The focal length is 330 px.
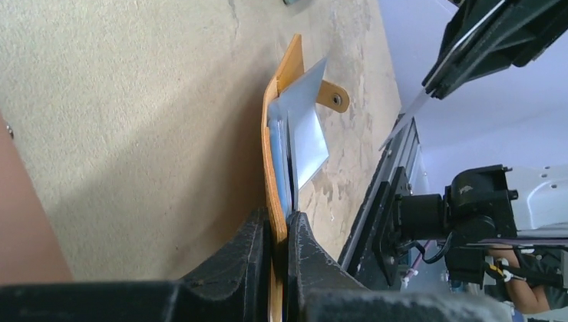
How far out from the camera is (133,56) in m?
0.15

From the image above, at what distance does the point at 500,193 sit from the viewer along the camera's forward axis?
1.217 feet

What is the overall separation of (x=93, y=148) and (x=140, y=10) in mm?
72

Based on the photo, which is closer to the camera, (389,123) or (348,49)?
(348,49)

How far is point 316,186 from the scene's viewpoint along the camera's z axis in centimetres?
29.5

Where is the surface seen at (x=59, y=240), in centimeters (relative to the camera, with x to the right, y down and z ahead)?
(-8.0, 2.8, 12.0)

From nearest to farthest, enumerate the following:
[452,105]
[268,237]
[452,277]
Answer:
[268,237]
[452,105]
[452,277]

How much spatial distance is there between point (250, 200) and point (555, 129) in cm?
64.5

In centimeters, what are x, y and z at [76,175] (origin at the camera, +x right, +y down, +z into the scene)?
(-7.8, 0.6, 12.7)

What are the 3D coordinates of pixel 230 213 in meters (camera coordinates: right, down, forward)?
(-0.031, 0.031, 0.196)

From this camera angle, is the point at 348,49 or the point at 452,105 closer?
the point at 348,49

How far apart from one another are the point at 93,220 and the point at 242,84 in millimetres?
125

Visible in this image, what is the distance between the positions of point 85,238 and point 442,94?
19.6 cm

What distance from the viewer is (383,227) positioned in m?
0.41

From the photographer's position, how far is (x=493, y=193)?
0.38 meters

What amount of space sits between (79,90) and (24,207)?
0.175 ft

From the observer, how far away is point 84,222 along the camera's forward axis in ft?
0.42

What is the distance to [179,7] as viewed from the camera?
0.592 ft

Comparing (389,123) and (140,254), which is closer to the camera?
(140,254)

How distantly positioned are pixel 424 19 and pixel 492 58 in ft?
1.42

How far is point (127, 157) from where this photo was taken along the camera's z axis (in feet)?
0.48

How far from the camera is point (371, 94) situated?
1.550 feet

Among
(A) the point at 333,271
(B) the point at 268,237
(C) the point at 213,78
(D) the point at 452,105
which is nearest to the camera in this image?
(A) the point at 333,271
